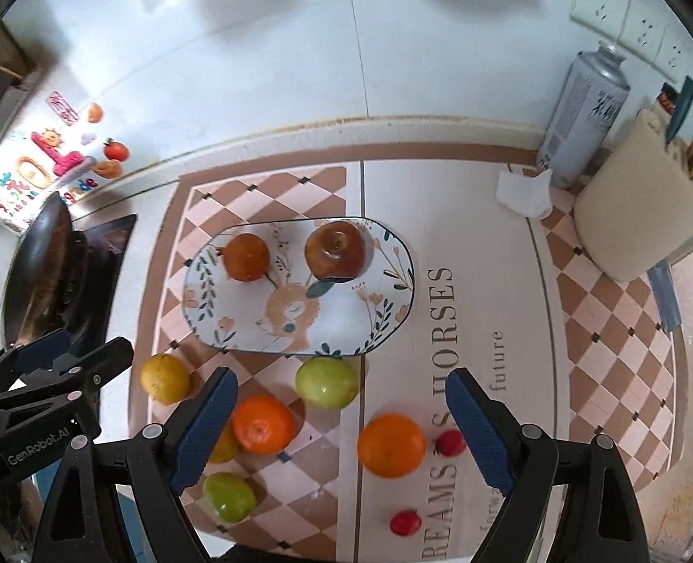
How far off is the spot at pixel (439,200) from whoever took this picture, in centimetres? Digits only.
35.6
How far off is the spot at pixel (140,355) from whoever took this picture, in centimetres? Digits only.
33.2
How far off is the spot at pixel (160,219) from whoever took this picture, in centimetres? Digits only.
42.1
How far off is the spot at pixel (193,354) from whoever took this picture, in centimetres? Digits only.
32.3
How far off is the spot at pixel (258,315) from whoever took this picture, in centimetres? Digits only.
32.2
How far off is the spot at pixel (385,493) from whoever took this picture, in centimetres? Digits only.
24.0
